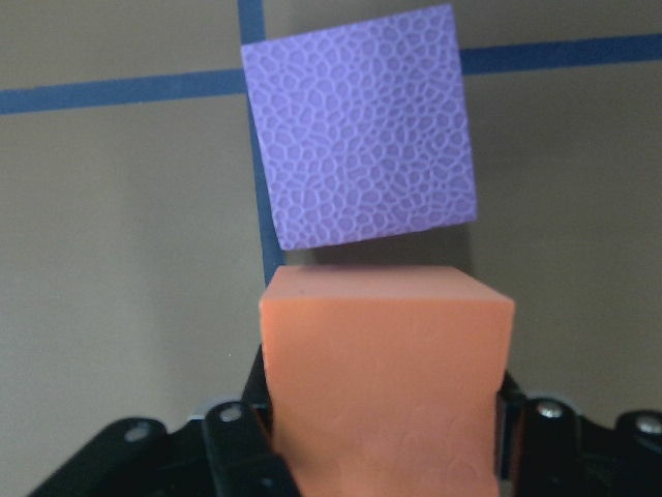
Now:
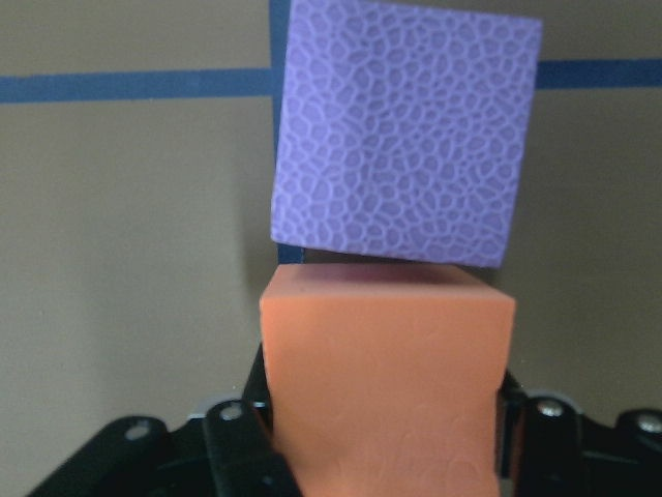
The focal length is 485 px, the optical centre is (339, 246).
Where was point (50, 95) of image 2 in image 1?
[52, 104]
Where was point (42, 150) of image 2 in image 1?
[49, 153]
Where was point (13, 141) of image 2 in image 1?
[24, 146]
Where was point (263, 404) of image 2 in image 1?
on the gripper
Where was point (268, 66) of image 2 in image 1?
[240, 67]
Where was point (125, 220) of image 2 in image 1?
[125, 211]
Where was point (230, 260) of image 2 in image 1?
[219, 242]
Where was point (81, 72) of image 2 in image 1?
[77, 82]
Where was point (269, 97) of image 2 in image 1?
[244, 95]
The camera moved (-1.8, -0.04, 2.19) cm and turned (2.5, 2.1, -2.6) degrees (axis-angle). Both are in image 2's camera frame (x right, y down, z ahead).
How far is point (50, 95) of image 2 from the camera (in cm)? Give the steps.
Same point in image 1: (52, 104)
Lens distortion: small
Corrected for the turn = (52, 104) rotated by (-2.5, -2.1, 2.6) degrees = (38, 110)
Parallax in y = 110 - 95 = 15 px
Pixels from centre = 110 - 246 = -136 px
Depth = (focal length * move down - pixels from centre * move ahead) / parallax = (485 * (-0.04) - (-136) * 2.19) / 15 = (-19.4 - (-297.84)) / 15 = 278.44 / 15 = 18.6 cm
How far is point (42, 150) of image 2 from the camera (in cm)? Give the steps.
Same point in image 1: (49, 153)
Lens distortion: small
Corrected for the turn = (49, 153) rotated by (-2.5, -2.1, 2.6) degrees = (31, 159)
Parallax in x = 31 - 42 = -11 px
Pixels from centre = 31 - 339 = -308 px
Depth = (focal length * move right - pixels from centre * move ahead) / parallax = (485 * (-1.8) - (-308) * 2.19) / (-11) = (-873 - (-674.52)) / (-11) = -198.48 / (-11) = 18.0 cm
